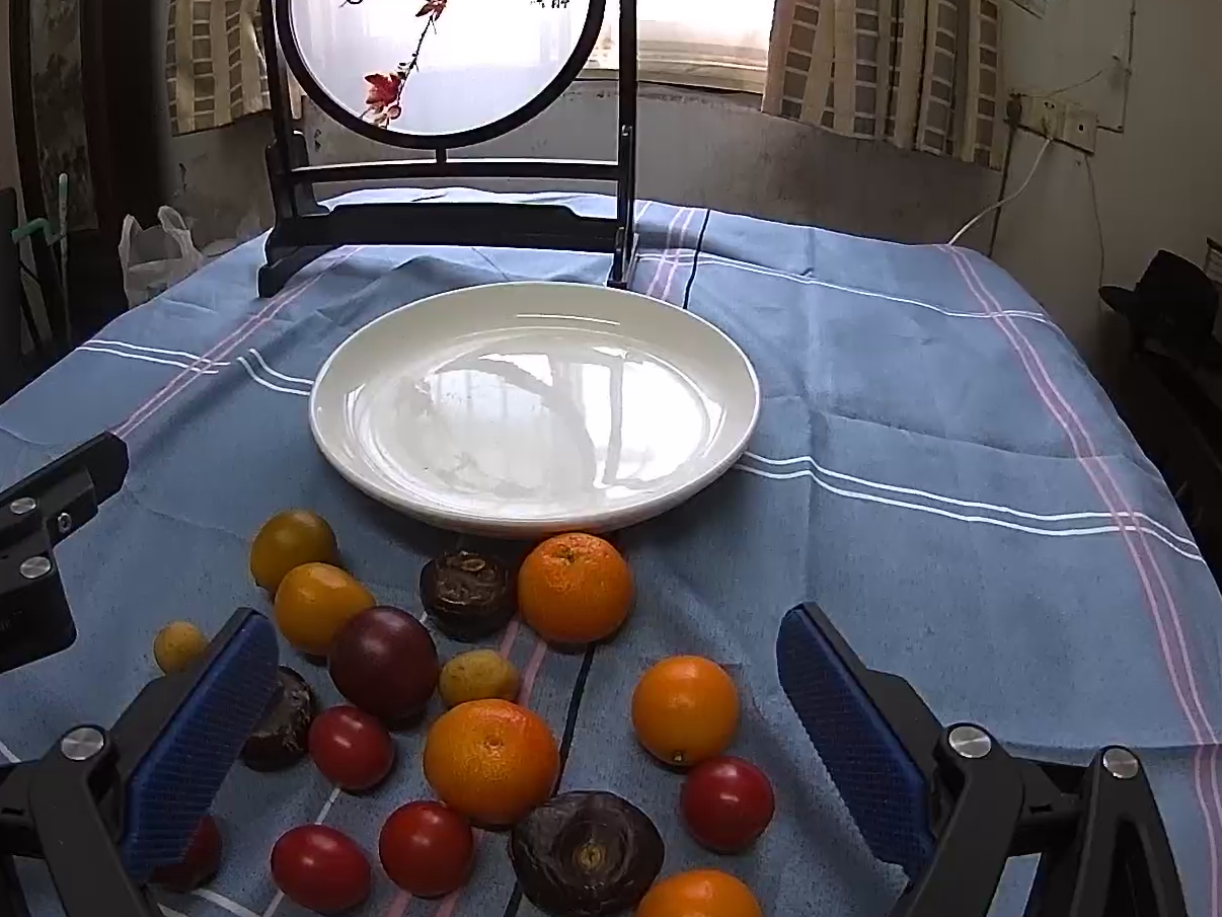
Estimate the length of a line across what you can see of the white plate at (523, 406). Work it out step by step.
True span ≈ 24.4 cm
Edge pixels: (309, 410), (758, 410)
Span in the image = 758 - 309 = 449 px
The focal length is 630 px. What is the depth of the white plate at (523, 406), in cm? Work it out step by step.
Depth = focal length · true span / span in the image = 630 · 24.4 / 449 = 34.2 cm
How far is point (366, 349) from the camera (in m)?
0.396
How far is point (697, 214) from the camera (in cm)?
69.4
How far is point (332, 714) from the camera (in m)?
0.192
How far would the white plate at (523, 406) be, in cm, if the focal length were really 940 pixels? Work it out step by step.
Depth = focal length · true span / span in the image = 940 · 24.4 / 449 = 51.1 cm
